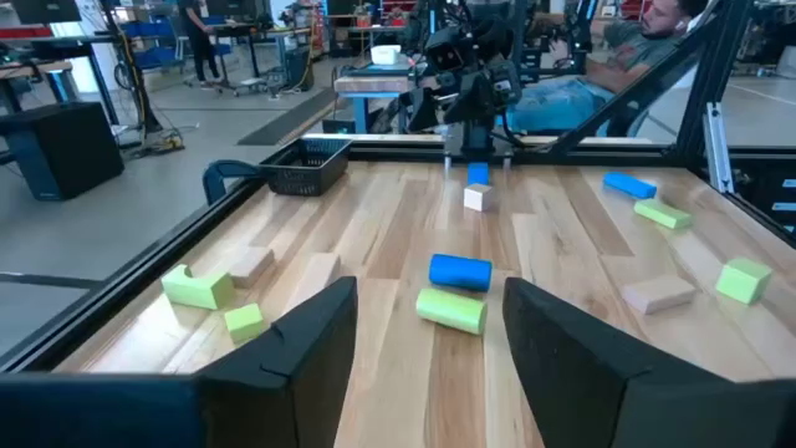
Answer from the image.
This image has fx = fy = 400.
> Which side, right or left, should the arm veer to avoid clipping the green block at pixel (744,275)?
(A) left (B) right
A
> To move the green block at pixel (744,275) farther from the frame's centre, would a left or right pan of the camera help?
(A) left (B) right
A
